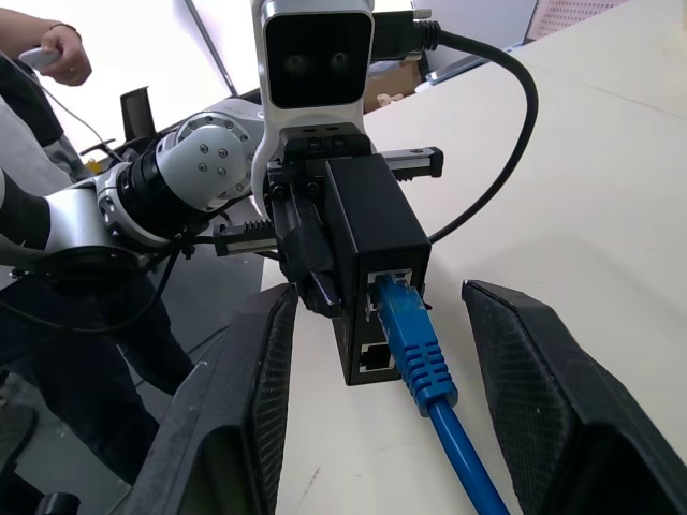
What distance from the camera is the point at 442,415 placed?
3.27 inches

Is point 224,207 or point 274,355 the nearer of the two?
point 274,355

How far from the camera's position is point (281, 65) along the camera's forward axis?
0.160 m

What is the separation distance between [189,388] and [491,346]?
0.195 ft

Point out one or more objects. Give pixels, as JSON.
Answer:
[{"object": "blue Ethernet cable", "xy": [413, 348]}]

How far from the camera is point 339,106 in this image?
0.179m

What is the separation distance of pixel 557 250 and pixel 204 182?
23.0 cm

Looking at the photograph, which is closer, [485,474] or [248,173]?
[485,474]

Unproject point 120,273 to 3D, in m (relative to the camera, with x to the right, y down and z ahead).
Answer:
(-0.156, 0.011, 0.303)

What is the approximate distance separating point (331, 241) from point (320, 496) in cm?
14.3

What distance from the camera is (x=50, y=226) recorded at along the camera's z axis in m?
0.269

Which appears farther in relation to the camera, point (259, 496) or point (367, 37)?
point (367, 37)

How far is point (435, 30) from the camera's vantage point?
161 millimetres

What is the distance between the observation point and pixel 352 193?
0.126 metres

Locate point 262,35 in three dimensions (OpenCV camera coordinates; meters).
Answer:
(-0.027, -0.079, 0.150)

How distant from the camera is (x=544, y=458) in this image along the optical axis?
65mm

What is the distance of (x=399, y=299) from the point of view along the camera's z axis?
0.109 meters
